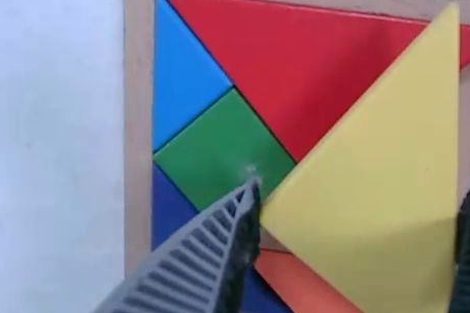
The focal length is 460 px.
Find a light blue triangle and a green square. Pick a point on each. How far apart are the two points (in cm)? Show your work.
Light blue triangle: at (183, 74), depth ≈ 14.0 cm
Green square: at (220, 150), depth ≈ 14.3 cm
Difference in the image plane ≈ 2.5 cm
Depth difference = 14.3 − 14.0 = 0.3 cm
Total distance = √(difference in the image plane² + depth difference²) = √(2.5² + 0.3²) = 2.5 cm
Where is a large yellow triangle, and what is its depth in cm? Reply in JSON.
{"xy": [384, 212], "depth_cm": 11.5}
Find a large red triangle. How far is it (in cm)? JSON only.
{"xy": [292, 69], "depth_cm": 13.5}
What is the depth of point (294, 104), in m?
0.137
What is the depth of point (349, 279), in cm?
12.1
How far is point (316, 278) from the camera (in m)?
0.150
